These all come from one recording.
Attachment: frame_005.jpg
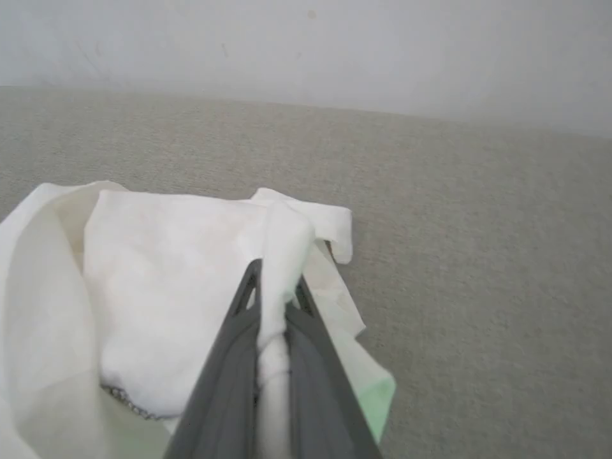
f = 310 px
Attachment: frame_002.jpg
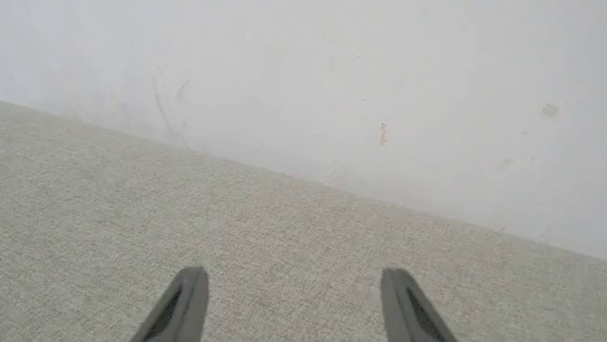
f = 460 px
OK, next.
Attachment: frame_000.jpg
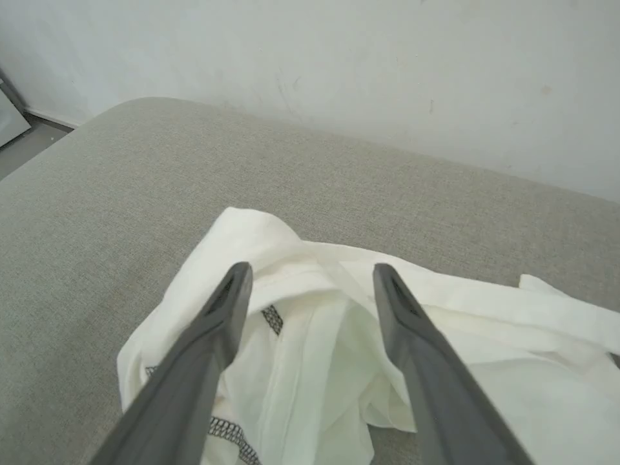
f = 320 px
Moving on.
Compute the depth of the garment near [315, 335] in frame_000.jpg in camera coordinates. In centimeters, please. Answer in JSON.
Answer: {"estimate_cm": 13.9}
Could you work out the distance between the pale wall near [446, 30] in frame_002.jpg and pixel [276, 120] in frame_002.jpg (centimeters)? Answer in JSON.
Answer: {"estimate_cm": 18.0}
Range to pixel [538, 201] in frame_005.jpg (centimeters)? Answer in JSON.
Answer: {"estimate_cm": 25.7}
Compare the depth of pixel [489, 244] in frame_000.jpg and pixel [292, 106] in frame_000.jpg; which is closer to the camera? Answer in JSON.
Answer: {"estimate": "pixel [489, 244] in frame_000.jpg"}
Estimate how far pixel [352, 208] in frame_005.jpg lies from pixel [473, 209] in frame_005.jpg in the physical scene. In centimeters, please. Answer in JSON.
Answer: {"estimate_cm": 9.1}
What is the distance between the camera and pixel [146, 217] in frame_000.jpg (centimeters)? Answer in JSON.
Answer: {"estimate_cm": 32.6}
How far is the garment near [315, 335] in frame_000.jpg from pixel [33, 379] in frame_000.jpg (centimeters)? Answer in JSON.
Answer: {"estimate_cm": 24.9}
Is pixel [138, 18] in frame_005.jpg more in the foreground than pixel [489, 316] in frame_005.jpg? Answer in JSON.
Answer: {"estimate": false}
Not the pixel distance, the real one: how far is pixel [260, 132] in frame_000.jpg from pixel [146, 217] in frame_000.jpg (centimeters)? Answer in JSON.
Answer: {"estimate_cm": 19.2}
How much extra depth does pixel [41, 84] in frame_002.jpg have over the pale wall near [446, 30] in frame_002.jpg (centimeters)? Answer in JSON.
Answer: {"estimate_cm": 25.2}
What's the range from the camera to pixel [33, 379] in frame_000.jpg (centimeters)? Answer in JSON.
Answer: {"estimate_cm": 23.9}
